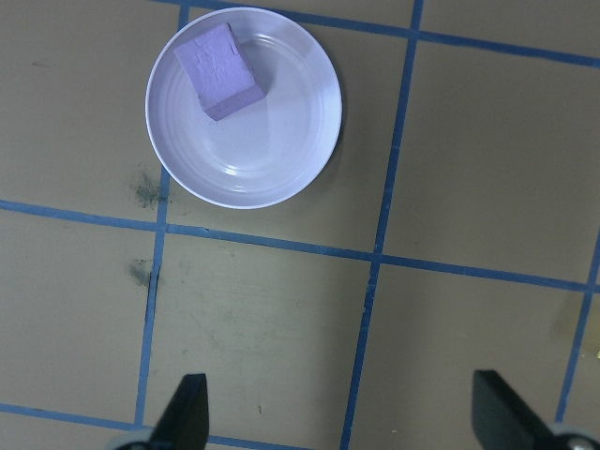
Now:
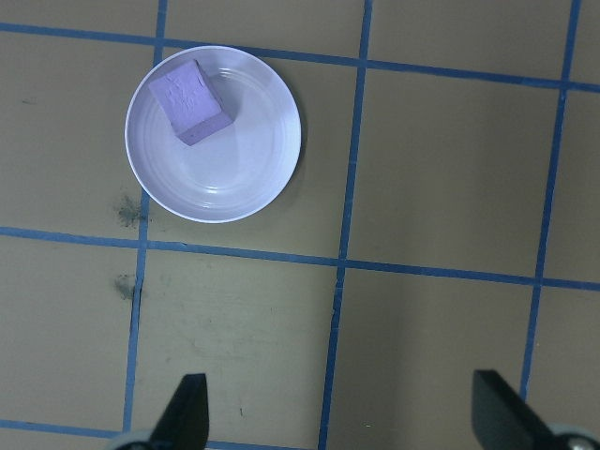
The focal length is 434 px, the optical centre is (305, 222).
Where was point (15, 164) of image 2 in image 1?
[23, 133]
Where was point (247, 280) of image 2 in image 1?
[273, 272]
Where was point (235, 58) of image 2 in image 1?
[271, 23]
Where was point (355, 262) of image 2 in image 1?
[391, 257]
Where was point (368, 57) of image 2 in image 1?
[421, 28]
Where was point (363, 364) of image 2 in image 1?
[393, 366]
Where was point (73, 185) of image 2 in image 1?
[86, 159]
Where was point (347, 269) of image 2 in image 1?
[382, 265]
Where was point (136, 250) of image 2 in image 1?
[154, 234]
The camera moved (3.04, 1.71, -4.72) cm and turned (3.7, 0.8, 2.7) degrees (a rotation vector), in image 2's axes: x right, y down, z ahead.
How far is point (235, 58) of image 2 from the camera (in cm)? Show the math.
Same point in image 1: (271, 23)
Lens distortion: small
Without the rotation = (271, 23) rotated by (-3.7, -0.8, -2.7) degrees = (257, 58)
Parallax in x = 257 - 235 = 22 px
Pixels from centre = 257 - 305 = -48 px
Depth = (focal length * move right - pixels from centre * move ahead) / parallax = (434 * 3.04 - (-48) * (-4.72)) / 22 = (1319.36 - 226.56) / 22 = 1092.8 / 22 = 49.7 cm
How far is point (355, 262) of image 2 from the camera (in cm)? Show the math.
Same point in image 1: (391, 257)
Lens distortion: small
Without the rotation = (391, 257) rotated by (-3.7, -0.8, -2.7) degrees = (388, 281)
Parallax in x = 388 - 355 = 33 px
Pixels from centre = 388 - 305 = 83 px
Depth = (focal length * move right - pixels from centre * move ahead) / parallax = (434 * 3.04 - 83 * (-4.72)) / 33 = (1319.36 - (-391.76)) / 33 = 1711.12 / 33 = 51.9 cm
